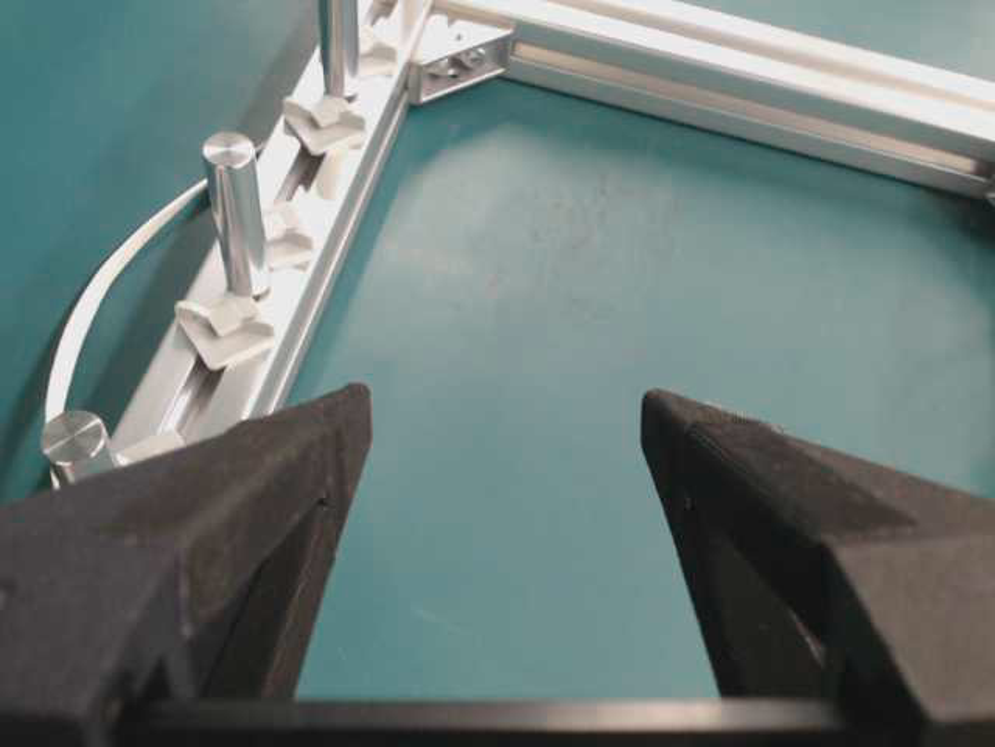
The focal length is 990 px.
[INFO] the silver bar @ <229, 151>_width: 1.1 cm.
